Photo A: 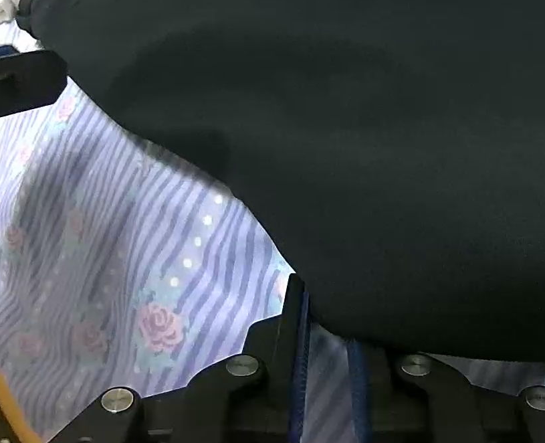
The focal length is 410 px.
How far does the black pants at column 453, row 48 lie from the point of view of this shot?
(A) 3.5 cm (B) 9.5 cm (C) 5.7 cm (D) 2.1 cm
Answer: B
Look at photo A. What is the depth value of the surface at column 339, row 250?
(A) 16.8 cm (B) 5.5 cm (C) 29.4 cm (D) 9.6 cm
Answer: D
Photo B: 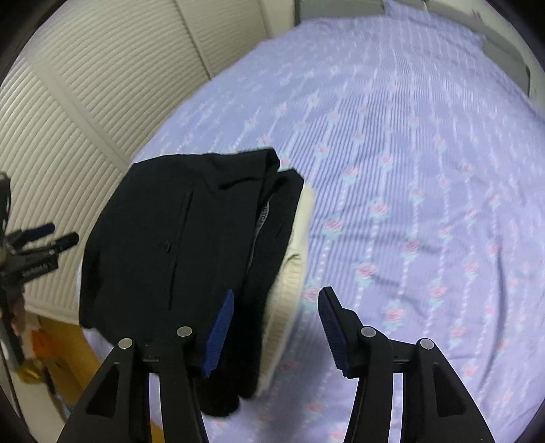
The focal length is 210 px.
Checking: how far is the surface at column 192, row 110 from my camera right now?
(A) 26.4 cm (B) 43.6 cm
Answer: B
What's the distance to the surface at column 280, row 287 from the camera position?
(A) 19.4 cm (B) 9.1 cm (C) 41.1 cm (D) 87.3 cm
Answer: A
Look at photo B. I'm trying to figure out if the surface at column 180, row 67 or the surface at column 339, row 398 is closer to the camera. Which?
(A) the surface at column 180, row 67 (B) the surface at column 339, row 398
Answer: B
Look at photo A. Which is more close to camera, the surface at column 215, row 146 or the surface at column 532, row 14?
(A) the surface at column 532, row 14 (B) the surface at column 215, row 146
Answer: A
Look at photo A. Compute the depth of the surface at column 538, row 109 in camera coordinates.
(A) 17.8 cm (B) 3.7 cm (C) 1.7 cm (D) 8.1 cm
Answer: D
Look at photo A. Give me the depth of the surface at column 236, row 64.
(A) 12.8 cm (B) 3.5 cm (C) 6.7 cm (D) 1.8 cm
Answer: A
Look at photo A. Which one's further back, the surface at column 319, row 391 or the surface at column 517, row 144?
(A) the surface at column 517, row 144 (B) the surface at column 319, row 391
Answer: B
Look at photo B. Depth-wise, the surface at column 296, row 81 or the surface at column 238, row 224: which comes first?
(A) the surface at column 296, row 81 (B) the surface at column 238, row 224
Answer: B
